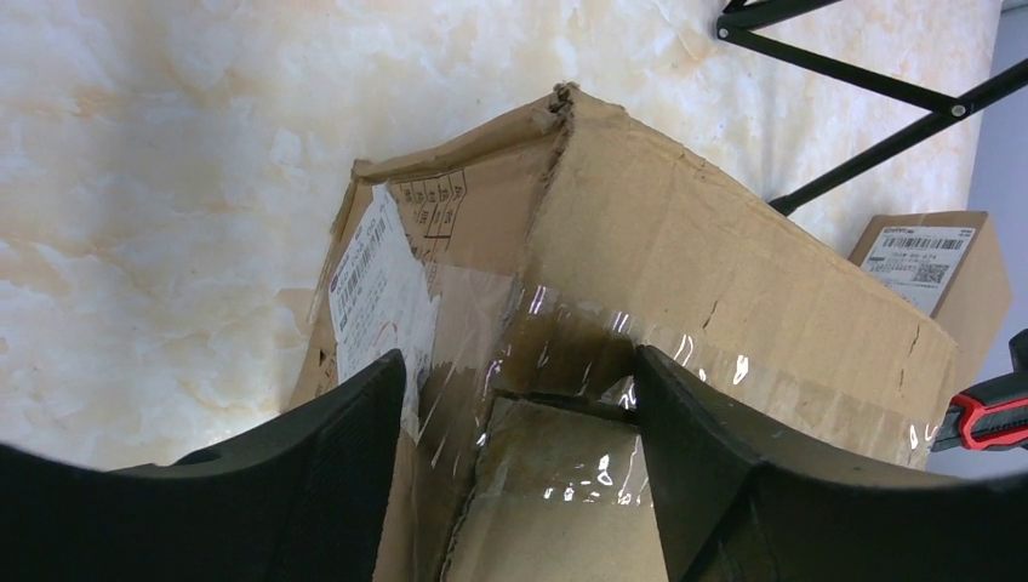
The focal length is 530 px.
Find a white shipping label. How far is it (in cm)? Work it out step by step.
Position in the image: (915, 254)
Edge pixels: (880, 233), (953, 273)
Apparent size = √((953 - 880)² + (273 - 233)²) = 83 px
True size ≈ 8.0 cm
Distance from the camera = focal length × true size / apparent size = 530 × 8.0 / 83 = 51.1 cm
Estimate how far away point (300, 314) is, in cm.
26.3
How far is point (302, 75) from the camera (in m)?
0.251
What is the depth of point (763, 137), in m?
0.440
